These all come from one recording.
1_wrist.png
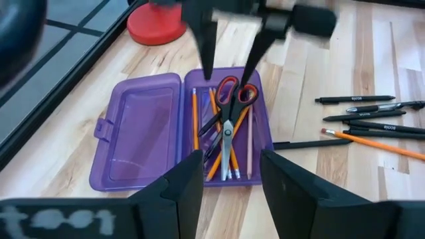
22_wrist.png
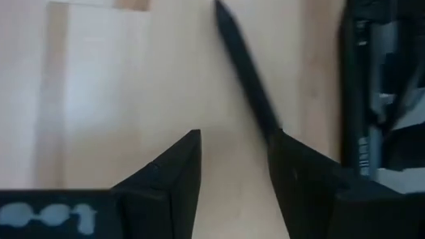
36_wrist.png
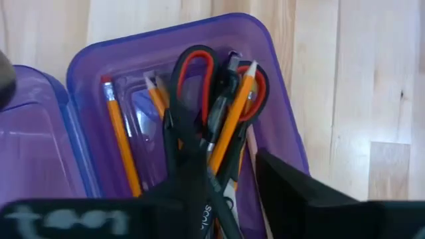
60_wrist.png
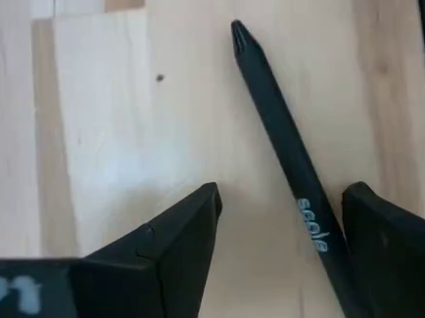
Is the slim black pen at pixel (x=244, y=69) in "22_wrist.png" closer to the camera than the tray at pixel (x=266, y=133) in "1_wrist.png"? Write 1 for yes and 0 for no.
1
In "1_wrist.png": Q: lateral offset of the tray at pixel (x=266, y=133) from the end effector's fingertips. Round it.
Right 7 cm.
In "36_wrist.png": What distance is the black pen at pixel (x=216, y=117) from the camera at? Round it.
14 cm.
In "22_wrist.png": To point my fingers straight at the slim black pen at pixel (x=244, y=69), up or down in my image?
Up.
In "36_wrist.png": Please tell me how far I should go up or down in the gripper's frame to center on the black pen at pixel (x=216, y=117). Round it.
Up 1 cm.
